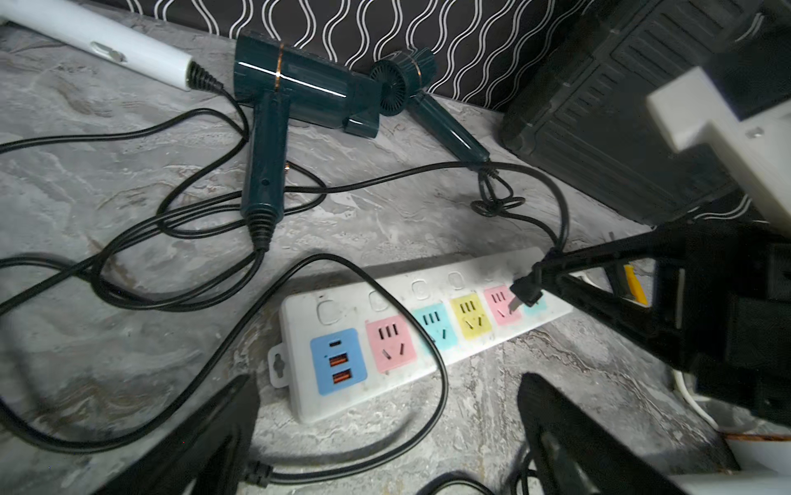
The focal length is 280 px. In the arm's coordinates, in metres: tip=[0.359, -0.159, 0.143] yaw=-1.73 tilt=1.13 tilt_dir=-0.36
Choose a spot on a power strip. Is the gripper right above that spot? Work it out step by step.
Power strip: pixel (352, 351)
Going straight down, the gripper lands at: (324, 414)
Gap right in the picture ≈ 0.015 m
Gap up in the picture ≈ 0.036 m
Picture right, in the arm's axes = (cos(yaw), sin(yaw)) = (cos(-1.73), sin(-1.73)) = (-0.159, -0.987)
Picture up, in the arm's axes = (-sin(yaw), cos(yaw)) = (0.987, -0.159)
Move = gap right × picture right + gap up × picture up = 0.015 × (-0.159, -0.987) + 0.036 × (0.987, -0.159) = (0.033, -0.021) m
New position = tip + move = (0.359, -0.159) + (0.033, -0.021) = (0.392, -0.180) m
Distance to move = √(0.033² + (-0.021)²) = 0.039 m
Lined up (within 0.02 m)? 0.039 ≥ 0.02, so no
